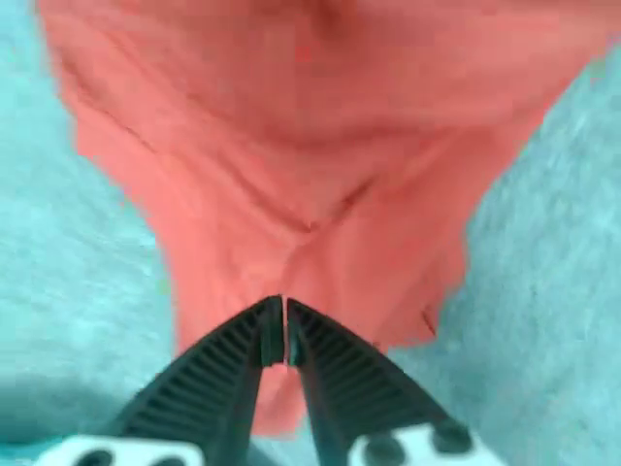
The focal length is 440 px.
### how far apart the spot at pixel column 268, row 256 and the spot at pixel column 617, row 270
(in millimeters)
160mm

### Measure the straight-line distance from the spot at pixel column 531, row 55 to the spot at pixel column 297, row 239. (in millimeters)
122mm

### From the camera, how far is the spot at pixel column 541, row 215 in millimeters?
195mm

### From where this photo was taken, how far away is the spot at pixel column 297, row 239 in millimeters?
203mm

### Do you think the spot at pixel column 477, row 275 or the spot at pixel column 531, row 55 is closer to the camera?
the spot at pixel column 531, row 55

